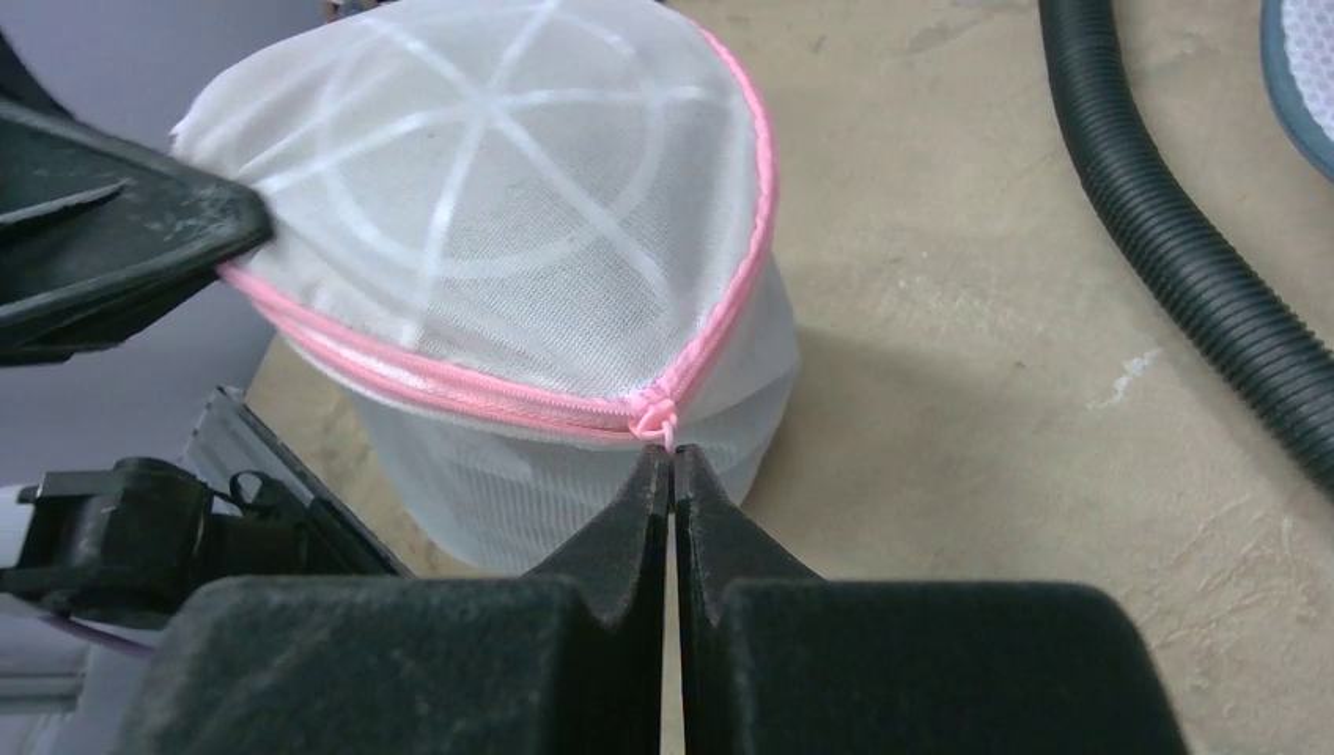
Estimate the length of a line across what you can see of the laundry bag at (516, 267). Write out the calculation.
Real size ~ 12.8 cm
Opposite edges: (286, 340), (776, 185)
Size in the image = sqrt((776 - 286)**2 + (340 - 185)**2) = 514 px
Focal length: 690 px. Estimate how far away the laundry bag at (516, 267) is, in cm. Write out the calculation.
Depth = focal length * real size / size in the image = 690 * 12.8 / 514 = 17.2 cm
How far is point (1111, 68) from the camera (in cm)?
25.0
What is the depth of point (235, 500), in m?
0.49
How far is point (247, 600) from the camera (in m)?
0.03
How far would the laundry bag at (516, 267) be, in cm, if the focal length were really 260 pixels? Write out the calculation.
Depth = focal length * real size / size in the image = 260 * 12.8 / 514 = 6.5 cm
